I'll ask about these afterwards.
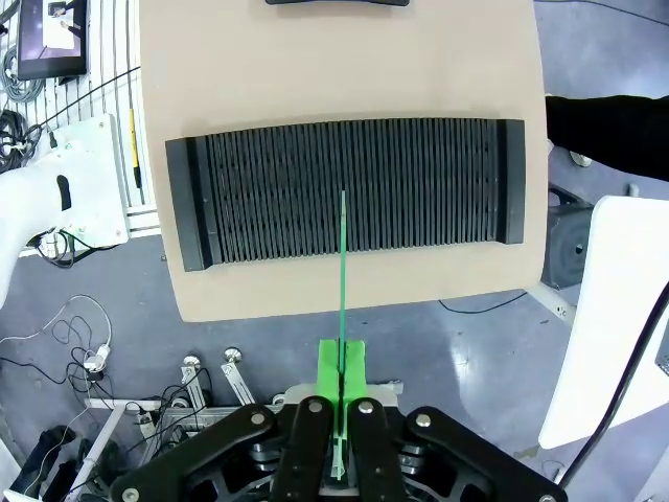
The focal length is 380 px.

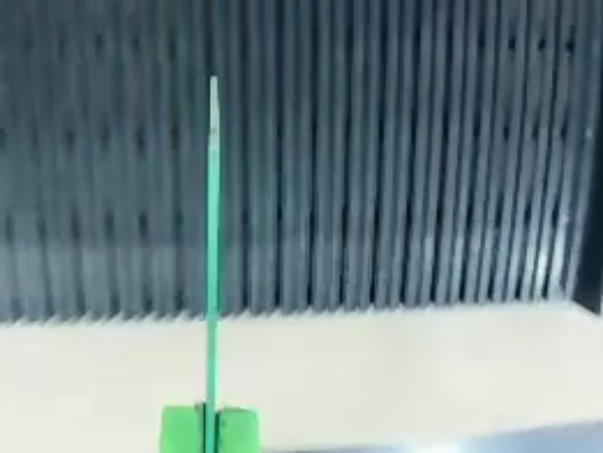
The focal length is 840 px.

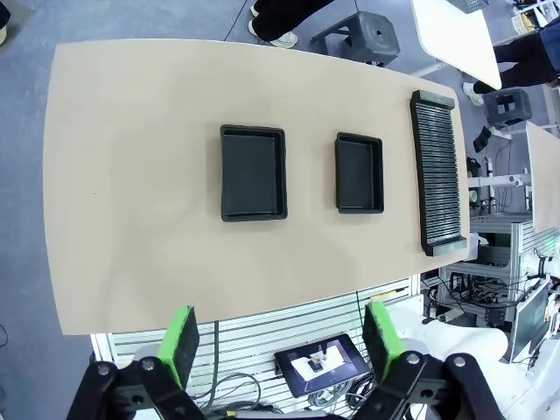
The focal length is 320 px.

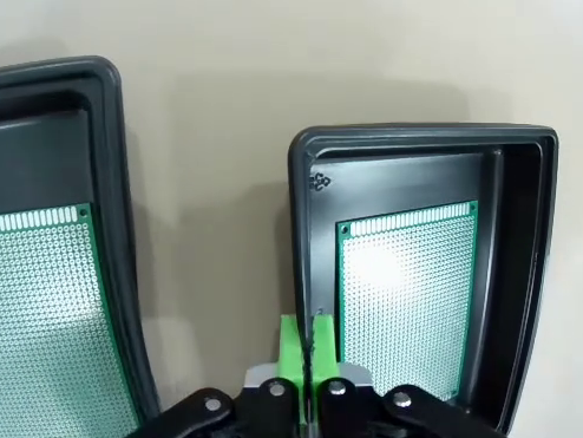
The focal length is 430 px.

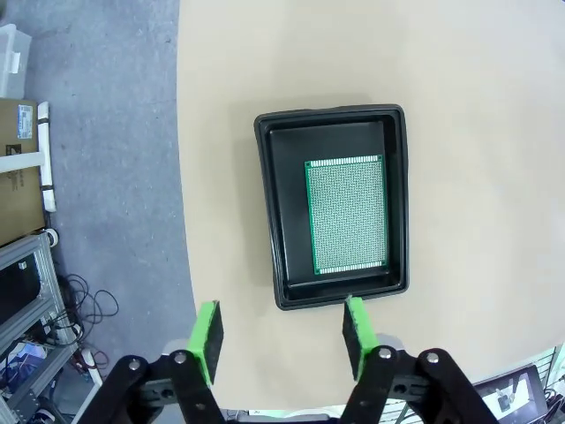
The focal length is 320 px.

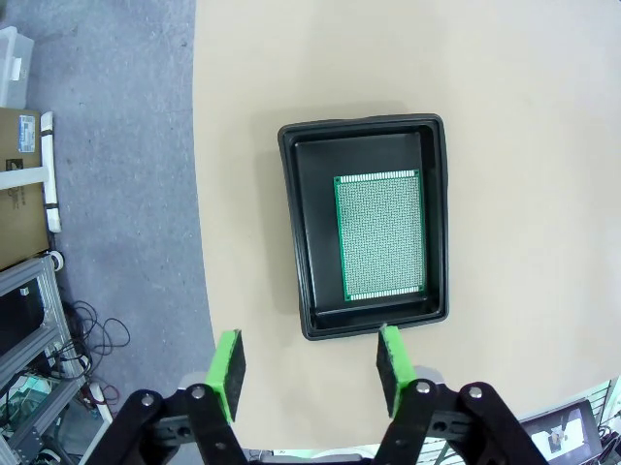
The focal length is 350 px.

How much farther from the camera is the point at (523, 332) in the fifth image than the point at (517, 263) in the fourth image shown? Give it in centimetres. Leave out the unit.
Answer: 20.2
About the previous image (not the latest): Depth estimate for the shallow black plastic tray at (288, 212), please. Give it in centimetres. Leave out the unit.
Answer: 31.7
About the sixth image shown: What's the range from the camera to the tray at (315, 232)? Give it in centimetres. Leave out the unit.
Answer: 31.6
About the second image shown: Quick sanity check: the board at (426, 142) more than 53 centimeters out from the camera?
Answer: no
